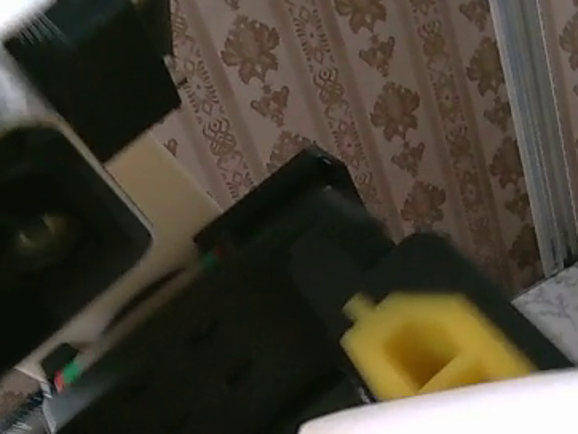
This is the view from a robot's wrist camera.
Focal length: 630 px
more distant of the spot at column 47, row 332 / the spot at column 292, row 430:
spot at column 292, row 430
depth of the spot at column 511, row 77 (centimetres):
80.9
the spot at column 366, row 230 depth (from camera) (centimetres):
11.6
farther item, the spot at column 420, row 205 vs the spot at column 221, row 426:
spot at column 420, row 205
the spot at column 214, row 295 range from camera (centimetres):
11.9
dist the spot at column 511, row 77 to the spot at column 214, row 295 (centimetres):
77.5
